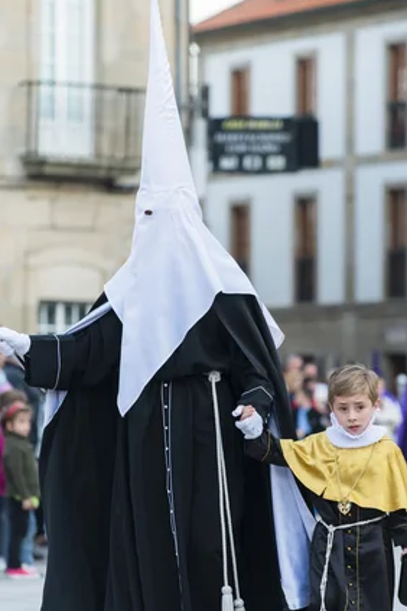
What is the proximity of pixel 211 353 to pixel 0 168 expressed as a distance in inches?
795

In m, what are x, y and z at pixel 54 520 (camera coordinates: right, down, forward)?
(-0.59, 0.84, 10.95)

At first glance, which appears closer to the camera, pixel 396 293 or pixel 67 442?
pixel 67 442

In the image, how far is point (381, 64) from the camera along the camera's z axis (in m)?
58.6

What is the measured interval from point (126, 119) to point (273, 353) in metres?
20.8

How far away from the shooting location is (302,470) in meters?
10.7

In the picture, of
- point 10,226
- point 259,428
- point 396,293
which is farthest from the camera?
point 396,293

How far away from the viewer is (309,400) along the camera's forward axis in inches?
1018

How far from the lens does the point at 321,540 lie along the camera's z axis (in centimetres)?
1068

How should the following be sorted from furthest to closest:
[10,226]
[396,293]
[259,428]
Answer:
[396,293]
[10,226]
[259,428]

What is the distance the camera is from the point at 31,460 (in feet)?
63.7

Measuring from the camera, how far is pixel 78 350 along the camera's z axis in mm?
10866

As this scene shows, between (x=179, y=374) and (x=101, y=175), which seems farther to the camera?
(x=101, y=175)

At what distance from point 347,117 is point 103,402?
48.8m

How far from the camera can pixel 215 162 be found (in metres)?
32.6

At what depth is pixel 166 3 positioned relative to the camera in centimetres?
3180

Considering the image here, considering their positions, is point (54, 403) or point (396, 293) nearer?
point (54, 403)

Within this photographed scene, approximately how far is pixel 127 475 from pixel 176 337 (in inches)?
22.5

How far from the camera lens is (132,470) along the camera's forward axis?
35.4ft

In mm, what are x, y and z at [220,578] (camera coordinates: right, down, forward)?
(64, 1050, 10736)

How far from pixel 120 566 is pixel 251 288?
3.97 feet

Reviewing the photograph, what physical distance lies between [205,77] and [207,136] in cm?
3082

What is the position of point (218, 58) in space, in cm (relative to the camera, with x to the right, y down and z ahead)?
(34, -561, 6334)
